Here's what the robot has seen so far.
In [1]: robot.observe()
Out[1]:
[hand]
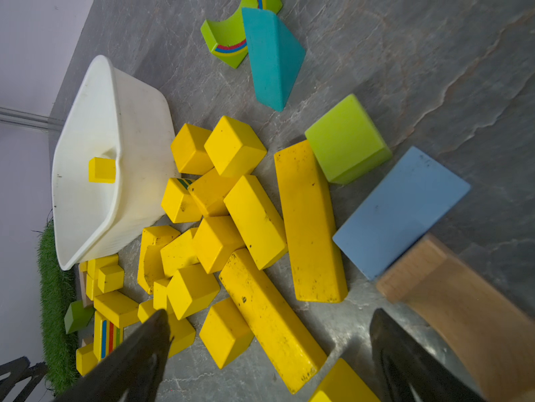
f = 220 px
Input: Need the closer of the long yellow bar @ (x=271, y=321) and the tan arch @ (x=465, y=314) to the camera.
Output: The tan arch.
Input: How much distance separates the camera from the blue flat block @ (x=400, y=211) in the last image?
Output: The camera is 0.109 m from the blue flat block @ (x=400, y=211) in the last image.
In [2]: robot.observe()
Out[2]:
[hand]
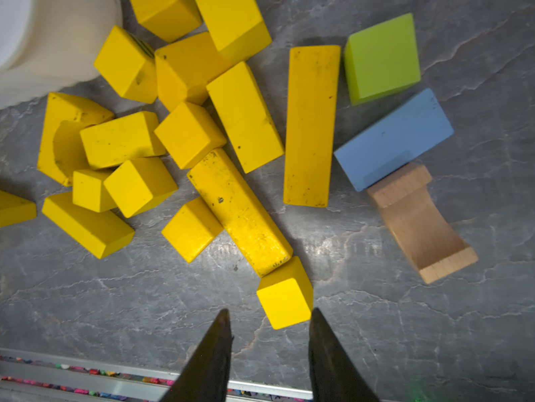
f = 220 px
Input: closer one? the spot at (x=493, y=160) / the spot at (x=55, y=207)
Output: The spot at (x=493, y=160), I think.
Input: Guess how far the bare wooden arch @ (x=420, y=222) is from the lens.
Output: 0.142 m, roughly.
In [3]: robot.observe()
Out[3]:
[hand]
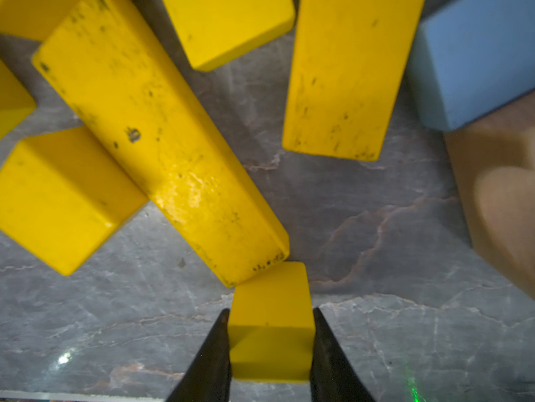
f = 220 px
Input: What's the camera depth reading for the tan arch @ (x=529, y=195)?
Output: The tan arch @ (x=529, y=195) sits about 0.074 m away.
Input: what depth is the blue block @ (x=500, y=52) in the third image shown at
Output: About 0.056 m.
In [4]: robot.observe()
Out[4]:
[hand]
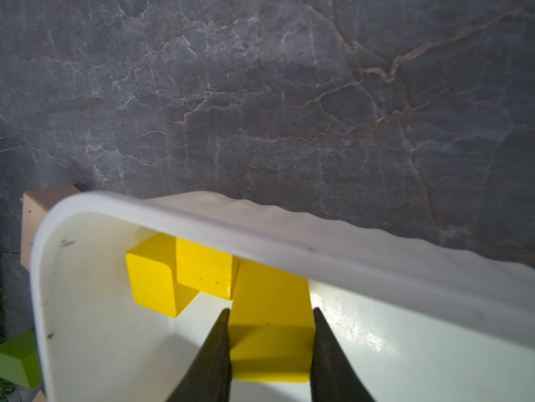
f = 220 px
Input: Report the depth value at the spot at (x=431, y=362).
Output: The spot at (x=431, y=362) sits about 0.104 m away.
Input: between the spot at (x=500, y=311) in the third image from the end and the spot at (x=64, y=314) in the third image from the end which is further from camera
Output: The farther one is the spot at (x=64, y=314) in the third image from the end.
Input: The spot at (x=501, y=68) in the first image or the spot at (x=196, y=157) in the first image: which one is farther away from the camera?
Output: That's the spot at (x=196, y=157) in the first image.
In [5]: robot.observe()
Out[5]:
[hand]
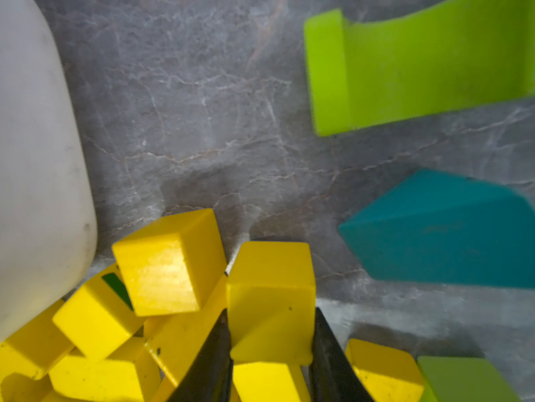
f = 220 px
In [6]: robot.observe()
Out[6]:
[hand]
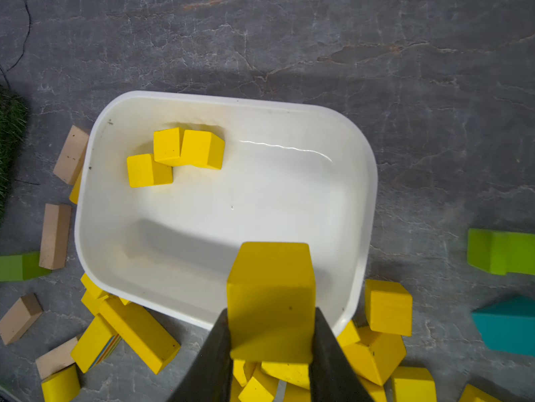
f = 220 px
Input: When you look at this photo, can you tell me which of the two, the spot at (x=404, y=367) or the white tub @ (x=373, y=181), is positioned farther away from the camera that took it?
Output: The spot at (x=404, y=367) is the more distant one.
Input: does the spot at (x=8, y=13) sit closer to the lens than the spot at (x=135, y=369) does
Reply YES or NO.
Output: NO
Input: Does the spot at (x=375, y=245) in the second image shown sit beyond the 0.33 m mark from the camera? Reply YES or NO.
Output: NO
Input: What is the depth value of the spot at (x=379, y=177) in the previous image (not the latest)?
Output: Roughly 0.091 m.
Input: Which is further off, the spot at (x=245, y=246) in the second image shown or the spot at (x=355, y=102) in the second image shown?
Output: The farther one is the spot at (x=245, y=246) in the second image shown.
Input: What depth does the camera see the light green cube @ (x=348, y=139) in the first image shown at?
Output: About 0.109 m from the camera.
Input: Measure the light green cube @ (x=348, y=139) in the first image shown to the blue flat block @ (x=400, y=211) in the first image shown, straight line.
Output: Somewhere around 0.041 m.
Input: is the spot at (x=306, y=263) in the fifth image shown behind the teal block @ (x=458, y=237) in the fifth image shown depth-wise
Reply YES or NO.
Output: YES
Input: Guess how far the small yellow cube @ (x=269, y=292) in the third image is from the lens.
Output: About 0.090 m from the camera.
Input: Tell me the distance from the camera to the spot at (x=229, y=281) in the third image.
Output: 0.091 m.
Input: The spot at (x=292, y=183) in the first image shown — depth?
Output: I'd estimate 0.145 m.
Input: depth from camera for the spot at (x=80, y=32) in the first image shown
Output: Roughly 0.478 m from the viewpoint.
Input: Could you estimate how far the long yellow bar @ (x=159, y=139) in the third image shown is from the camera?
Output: Roughly 0.068 m.
